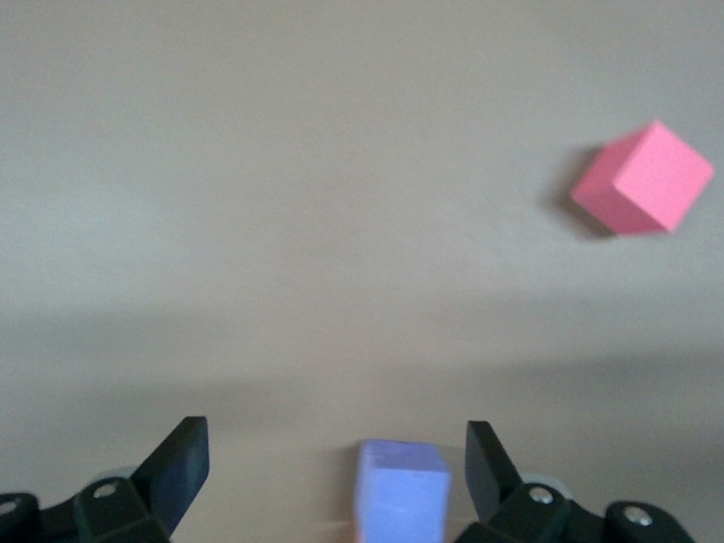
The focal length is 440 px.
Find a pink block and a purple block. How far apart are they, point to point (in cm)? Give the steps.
Pink block: pixel (645, 180), depth: about 32.5 cm
Purple block: pixel (403, 477), depth: about 30.9 cm
Offset in the image plane: about 28.1 cm
Depth offset = 32.5 - 30.9 = 1.6 cm
Total distance = sqrt(offset in the image plane^2 + depth offset^2) = sqrt(28.1^2 + 1.6^2) = 28.1 cm
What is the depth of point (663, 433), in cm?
39.8
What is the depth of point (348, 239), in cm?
37.2
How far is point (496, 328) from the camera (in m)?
0.384
